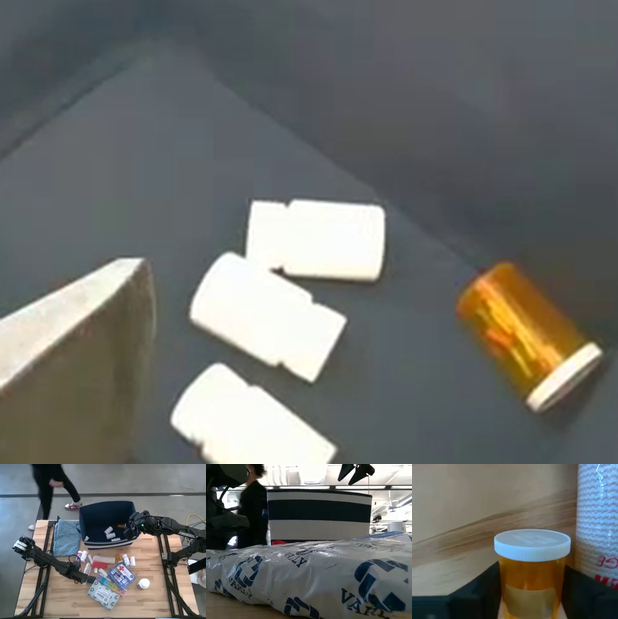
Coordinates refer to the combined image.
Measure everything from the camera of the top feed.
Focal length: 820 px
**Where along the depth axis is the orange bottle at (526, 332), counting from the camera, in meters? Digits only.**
0.415

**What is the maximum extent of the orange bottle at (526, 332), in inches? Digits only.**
2.9

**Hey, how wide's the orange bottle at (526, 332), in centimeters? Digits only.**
4.3

